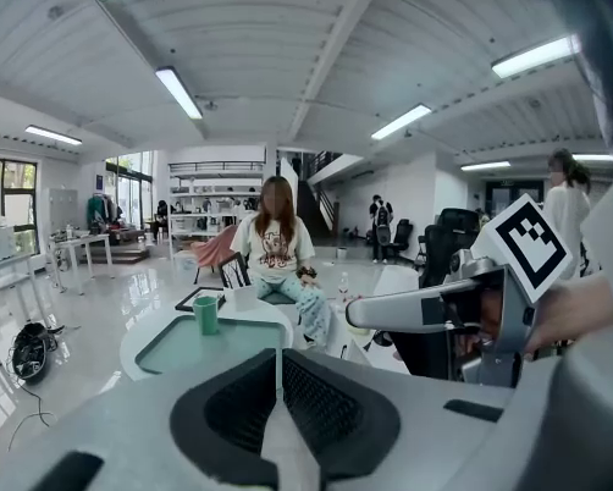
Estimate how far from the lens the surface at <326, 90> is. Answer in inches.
91.6 inches
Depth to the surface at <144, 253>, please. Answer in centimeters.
314.4 centimeters
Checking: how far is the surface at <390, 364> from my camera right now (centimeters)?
67.0 centimeters
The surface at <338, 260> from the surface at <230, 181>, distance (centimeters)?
311.2 centimeters
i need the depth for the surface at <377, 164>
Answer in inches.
205.8 inches
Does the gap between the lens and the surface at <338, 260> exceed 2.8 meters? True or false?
true
